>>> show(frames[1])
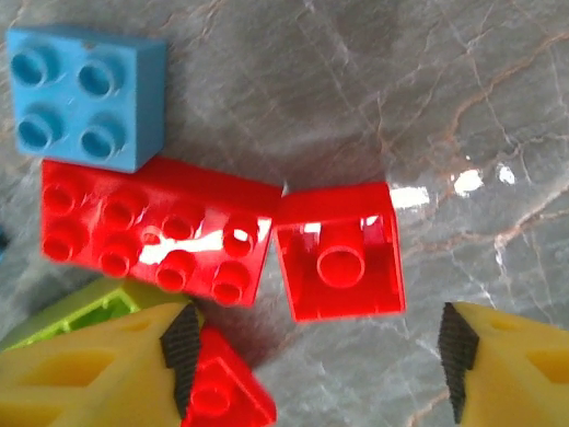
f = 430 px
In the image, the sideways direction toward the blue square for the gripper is left.
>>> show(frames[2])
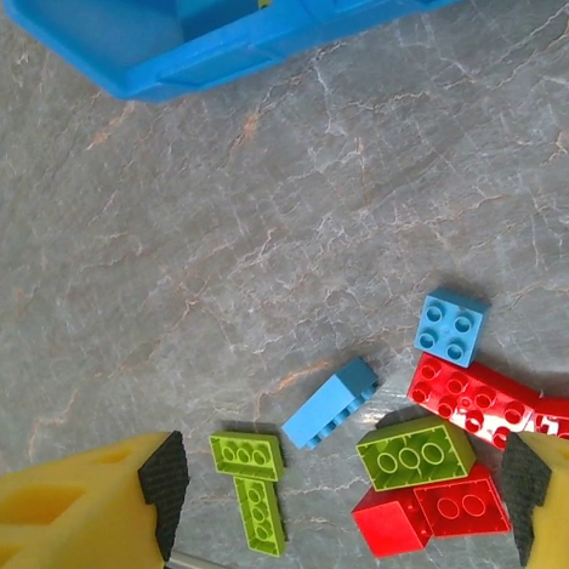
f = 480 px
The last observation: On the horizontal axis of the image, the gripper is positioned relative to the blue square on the left.
